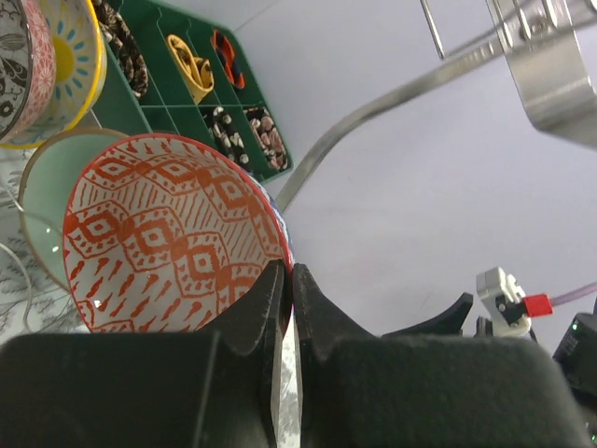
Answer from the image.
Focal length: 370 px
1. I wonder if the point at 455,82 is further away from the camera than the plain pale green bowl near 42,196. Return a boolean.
true
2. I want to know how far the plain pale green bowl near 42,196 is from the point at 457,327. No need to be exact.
approx 0.42 m
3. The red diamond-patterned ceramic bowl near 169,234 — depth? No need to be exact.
Looks like 0.20 m.
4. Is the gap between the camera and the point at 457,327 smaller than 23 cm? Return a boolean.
false
